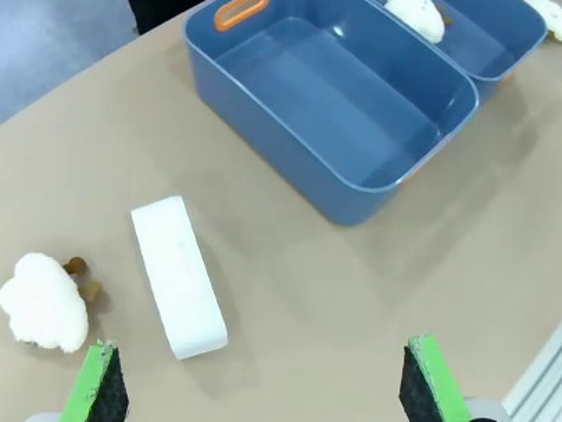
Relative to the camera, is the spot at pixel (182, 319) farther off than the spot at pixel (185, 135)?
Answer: no
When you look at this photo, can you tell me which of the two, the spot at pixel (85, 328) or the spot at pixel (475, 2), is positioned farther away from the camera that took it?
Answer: the spot at pixel (475, 2)
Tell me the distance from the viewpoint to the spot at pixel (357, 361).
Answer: 458 millimeters
